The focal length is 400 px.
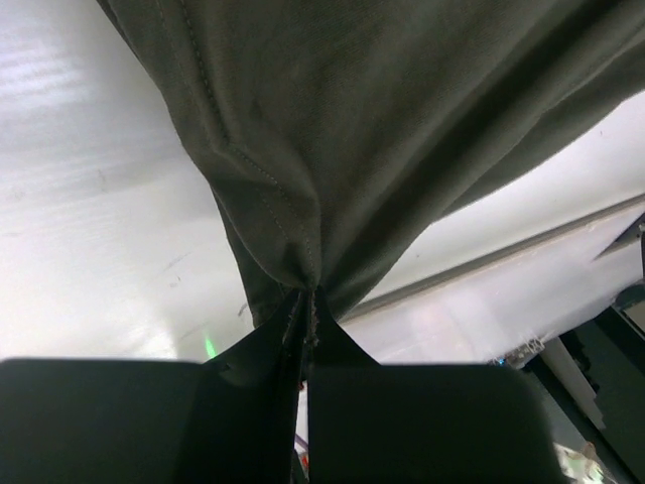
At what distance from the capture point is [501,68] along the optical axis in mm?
192

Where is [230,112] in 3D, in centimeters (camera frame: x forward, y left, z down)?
(13.8, 3.2, -4.7)

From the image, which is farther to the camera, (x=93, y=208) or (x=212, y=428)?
(x=93, y=208)

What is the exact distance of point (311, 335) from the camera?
96 millimetres

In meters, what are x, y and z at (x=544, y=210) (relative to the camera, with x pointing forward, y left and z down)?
(0.357, -0.202, -0.032)

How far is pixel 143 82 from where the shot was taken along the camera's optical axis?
131mm

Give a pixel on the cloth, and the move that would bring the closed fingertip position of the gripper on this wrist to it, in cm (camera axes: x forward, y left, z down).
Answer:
(343,141), offset (2.8, -1.5, -6.3)

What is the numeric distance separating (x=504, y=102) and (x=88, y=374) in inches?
8.85

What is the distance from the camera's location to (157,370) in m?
0.03

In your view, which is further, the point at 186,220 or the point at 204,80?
the point at 186,220

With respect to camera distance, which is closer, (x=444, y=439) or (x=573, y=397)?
(x=444, y=439)

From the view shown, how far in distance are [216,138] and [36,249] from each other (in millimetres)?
93

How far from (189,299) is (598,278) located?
0.70m

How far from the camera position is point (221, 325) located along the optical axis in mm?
271

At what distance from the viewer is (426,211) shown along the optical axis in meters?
0.23

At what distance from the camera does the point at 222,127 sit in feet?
0.45

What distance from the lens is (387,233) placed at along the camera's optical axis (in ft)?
0.75

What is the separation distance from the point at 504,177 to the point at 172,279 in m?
0.22
